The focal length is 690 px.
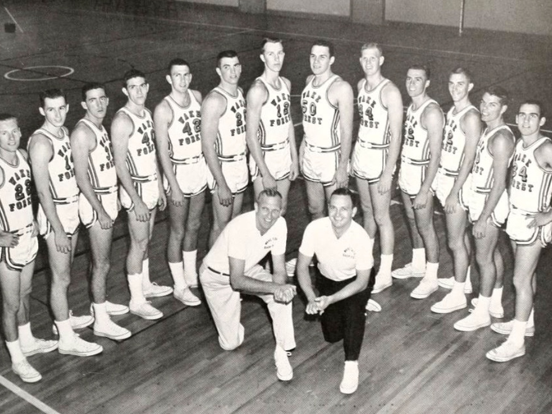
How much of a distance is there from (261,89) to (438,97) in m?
7.69

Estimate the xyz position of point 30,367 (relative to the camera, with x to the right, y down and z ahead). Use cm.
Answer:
(-184, 120, 518)

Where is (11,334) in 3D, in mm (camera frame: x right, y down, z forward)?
(-1948, 940, 5085)

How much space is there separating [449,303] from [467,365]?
82cm

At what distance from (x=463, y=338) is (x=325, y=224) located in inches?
62.0

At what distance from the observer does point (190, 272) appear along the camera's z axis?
6.48 meters

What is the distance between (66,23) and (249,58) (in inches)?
335

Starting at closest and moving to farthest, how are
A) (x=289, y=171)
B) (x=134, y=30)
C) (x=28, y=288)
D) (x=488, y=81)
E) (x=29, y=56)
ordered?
(x=28, y=288) < (x=289, y=171) < (x=488, y=81) < (x=29, y=56) < (x=134, y=30)

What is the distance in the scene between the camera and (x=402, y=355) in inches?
213

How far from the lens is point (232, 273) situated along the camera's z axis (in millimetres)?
5045

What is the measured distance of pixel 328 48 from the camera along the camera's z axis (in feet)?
19.9

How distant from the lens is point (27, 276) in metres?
5.06

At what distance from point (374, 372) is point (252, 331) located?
1136 mm

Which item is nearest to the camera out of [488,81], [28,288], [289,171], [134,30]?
[28,288]

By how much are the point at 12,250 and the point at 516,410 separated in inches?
145

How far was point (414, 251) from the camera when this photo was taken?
21.7ft

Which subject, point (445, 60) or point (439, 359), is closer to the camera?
point (439, 359)

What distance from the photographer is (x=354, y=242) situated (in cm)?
501

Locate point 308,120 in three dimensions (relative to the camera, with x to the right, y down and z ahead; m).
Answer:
(0.30, -0.79, 6.35)

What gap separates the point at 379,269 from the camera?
6.64 m

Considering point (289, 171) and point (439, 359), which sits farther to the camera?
point (289, 171)

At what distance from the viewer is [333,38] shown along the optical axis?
1907cm
